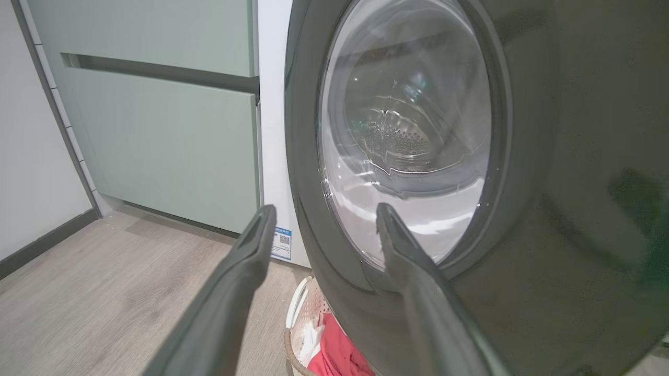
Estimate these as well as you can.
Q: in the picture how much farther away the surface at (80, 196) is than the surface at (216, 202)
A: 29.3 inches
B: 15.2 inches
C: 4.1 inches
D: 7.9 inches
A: C
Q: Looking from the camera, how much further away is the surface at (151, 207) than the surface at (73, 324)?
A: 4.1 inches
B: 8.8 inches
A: B
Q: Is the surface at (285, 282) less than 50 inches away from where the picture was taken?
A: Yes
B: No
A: A
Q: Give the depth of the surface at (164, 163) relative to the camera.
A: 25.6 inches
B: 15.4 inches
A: A
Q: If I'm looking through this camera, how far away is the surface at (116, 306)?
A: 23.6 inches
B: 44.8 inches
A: A
